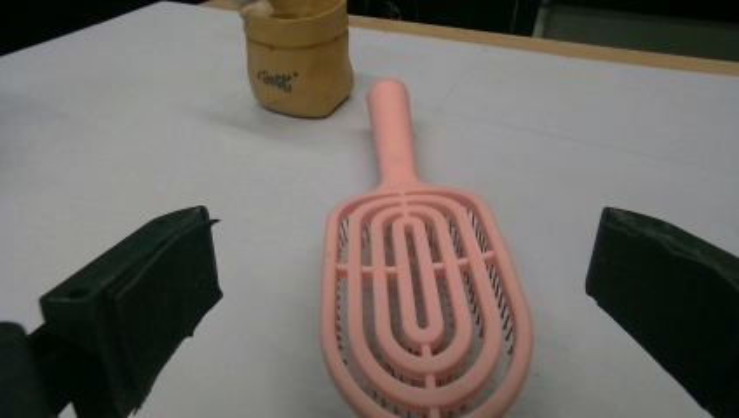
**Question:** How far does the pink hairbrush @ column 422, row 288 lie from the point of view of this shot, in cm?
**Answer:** about 14.5cm

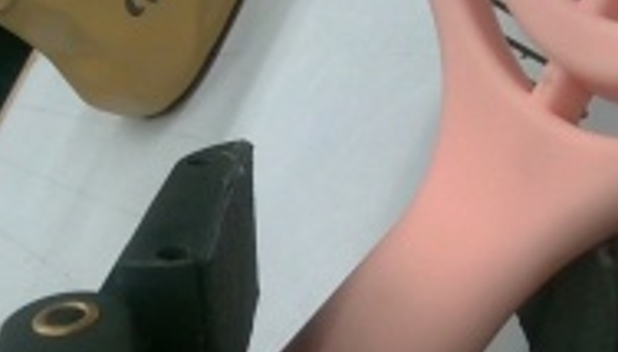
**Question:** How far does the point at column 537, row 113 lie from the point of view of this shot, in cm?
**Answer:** about 6.8cm

